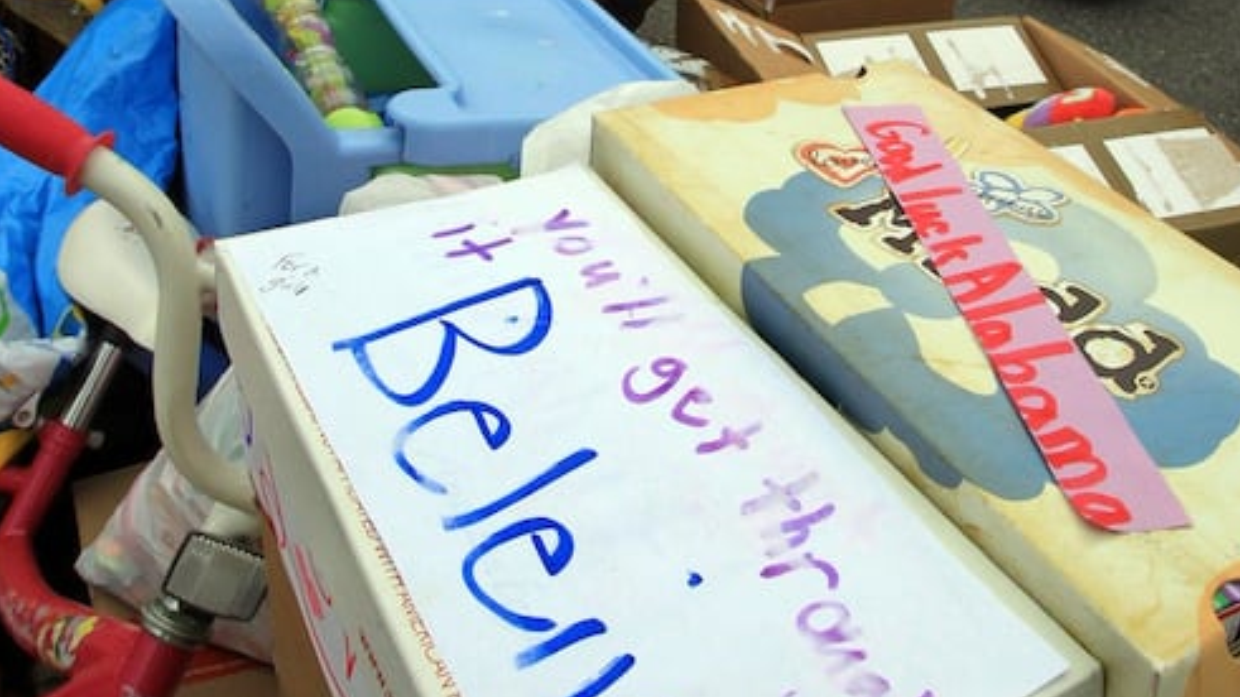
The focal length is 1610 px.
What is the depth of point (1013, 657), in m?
0.610
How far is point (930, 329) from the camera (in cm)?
71.3
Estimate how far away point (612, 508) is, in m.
0.646
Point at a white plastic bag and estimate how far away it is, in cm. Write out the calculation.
Pixel: (170, 524)
Opposite edges: (145, 604), (228, 369)
Span in the image = sqrt((228 - 145)^2 + (604 - 369)^2) = 249 px
Actual span ≈ 16.5 cm
Distance = focal length * actual span / span in the image = 1610 * 16.5 / 249 = 106.7 cm
